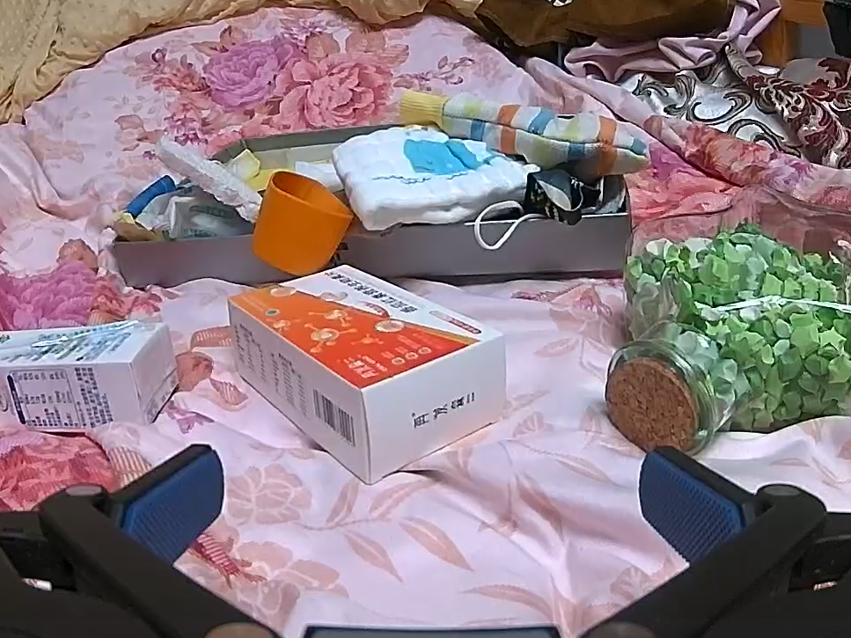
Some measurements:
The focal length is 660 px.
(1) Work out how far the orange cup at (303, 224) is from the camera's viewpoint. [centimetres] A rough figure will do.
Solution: 35 centimetres
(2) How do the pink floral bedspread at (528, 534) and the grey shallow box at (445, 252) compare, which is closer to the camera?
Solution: The pink floral bedspread
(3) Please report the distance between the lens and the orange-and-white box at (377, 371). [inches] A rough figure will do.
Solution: 10 inches
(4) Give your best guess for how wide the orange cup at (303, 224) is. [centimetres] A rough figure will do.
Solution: 5 centimetres
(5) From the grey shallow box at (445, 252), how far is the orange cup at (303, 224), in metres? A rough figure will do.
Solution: 0.09 metres
